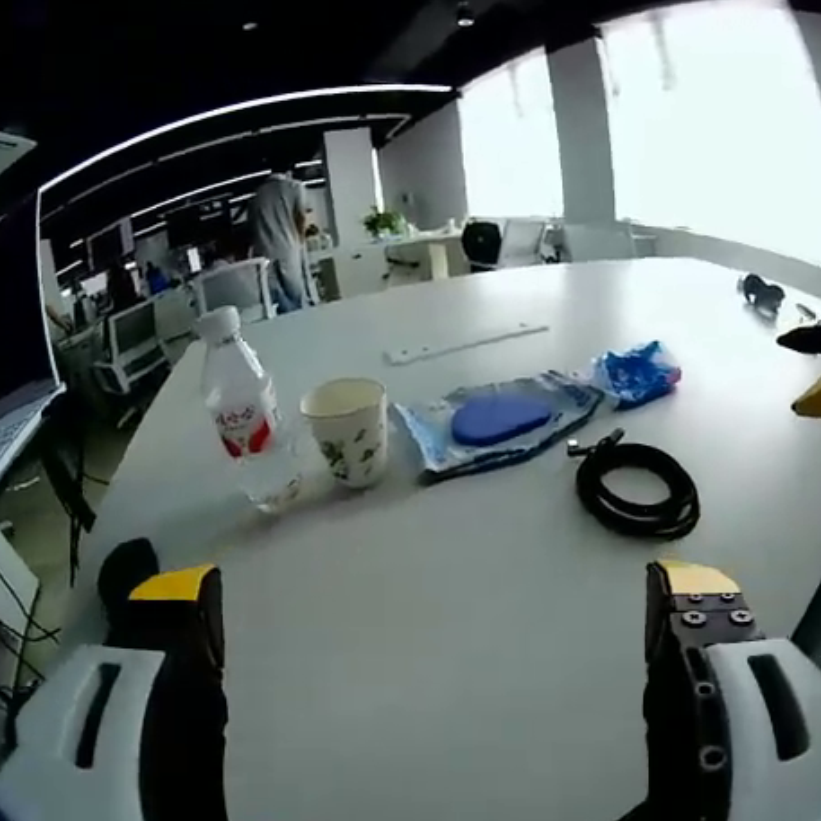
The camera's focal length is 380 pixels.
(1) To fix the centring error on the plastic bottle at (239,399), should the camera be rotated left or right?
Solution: Left.
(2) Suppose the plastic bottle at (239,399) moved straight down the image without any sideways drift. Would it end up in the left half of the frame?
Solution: Yes.
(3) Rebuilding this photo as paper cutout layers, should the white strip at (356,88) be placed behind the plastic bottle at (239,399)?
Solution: Yes.
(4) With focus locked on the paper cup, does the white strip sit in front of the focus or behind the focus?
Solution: Behind the focus.
